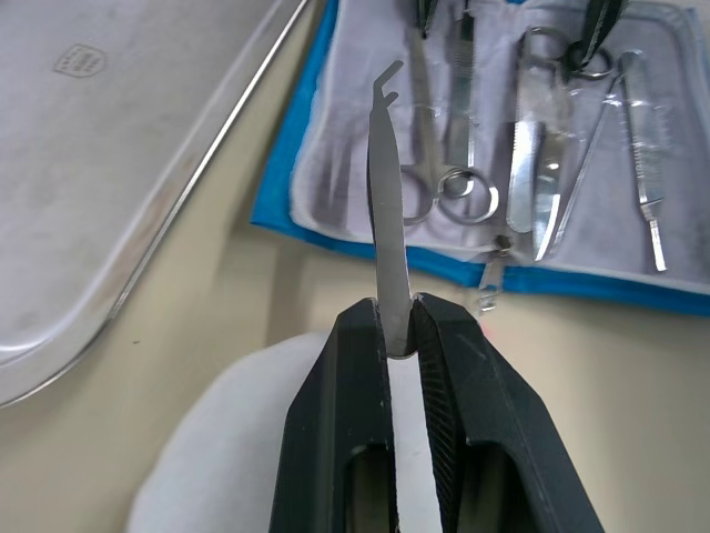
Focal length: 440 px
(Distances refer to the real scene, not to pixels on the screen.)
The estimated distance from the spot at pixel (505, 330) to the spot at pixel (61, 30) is twenty-five centimetres.
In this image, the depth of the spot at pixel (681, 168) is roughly seventeen centimetres.
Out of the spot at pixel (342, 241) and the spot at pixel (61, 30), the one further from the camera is the spot at pixel (61, 30).
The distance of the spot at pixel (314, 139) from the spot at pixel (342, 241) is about five centimetres.
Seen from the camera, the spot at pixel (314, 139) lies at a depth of eighteen centimetres.
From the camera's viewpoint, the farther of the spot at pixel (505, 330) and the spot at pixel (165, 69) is the spot at pixel (165, 69).
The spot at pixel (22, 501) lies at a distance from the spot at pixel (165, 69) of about eighteen centimetres.
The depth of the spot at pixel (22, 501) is thirteen centimetres.
